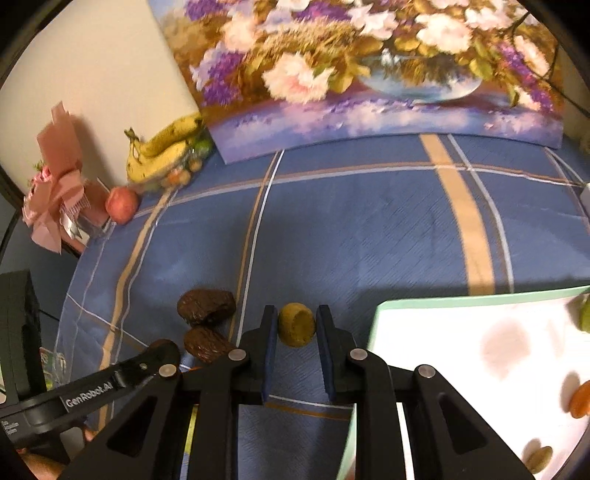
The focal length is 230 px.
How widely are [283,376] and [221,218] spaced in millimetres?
192

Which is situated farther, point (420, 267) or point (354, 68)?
point (354, 68)

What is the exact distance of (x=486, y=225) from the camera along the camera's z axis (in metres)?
0.146

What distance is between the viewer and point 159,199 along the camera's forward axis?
14.47 inches

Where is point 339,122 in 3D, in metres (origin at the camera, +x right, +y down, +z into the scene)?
(0.058, -0.167, 0.250)

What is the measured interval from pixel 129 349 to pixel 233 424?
27.2 centimetres

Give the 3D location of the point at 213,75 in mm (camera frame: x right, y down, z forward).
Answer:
(-108, -238, 219)

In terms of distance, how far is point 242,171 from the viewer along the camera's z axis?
0.996 ft

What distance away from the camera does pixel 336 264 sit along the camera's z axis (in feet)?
0.604

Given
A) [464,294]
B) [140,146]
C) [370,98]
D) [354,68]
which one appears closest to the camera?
[464,294]

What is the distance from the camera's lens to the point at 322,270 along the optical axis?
186 millimetres

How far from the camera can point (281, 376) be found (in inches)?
6.11

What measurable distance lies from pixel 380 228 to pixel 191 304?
0.180 m

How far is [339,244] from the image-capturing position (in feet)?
0.630

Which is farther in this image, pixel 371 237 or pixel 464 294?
pixel 371 237

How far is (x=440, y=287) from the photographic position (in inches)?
5.65

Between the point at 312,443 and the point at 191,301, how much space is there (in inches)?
6.13

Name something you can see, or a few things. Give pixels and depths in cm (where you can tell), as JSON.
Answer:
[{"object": "orange fruit", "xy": [581, 401]}, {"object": "flower painting", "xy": [369, 74], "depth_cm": 19.2}, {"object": "small olive-green fruit", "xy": [297, 324], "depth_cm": 11.5}, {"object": "brownish fruit", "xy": [538, 458]}, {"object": "green fruit", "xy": [585, 318]}, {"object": "pink gift bag", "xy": [59, 185]}]
